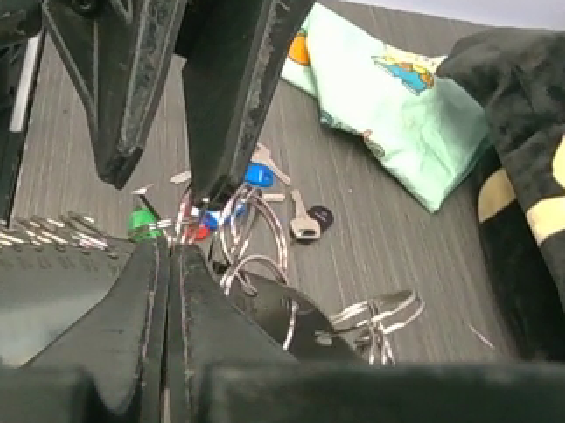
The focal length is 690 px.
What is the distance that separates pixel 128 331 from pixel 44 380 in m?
0.057

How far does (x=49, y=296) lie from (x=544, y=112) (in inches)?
19.52

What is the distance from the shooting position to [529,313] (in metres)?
0.534

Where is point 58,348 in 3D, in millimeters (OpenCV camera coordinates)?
(-29, 18, 85)

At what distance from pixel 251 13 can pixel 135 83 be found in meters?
0.039

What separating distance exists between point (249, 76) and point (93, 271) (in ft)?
0.187

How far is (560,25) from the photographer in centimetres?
97.0

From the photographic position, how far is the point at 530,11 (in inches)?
37.20

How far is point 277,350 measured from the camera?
0.286 feet

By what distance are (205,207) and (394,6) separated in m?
0.811

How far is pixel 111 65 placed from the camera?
161mm

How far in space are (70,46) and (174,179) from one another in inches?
15.78

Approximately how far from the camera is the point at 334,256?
1.900 ft

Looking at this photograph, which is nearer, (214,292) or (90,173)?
(214,292)

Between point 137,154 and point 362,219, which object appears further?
point 362,219

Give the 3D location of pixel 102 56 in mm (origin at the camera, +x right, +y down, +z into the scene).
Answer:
(-46, -40, 171)

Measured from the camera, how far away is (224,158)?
152 millimetres

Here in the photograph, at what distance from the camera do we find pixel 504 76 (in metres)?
0.595

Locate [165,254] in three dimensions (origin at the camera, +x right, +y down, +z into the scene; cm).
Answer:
(-2.3, 0.8, 13.3)

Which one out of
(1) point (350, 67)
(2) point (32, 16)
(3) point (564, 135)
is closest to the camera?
(2) point (32, 16)

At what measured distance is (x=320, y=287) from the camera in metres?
0.556

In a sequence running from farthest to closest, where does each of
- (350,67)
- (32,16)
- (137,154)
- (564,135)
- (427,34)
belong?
(427,34), (350,67), (564,135), (32,16), (137,154)

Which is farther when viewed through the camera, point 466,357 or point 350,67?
point 350,67
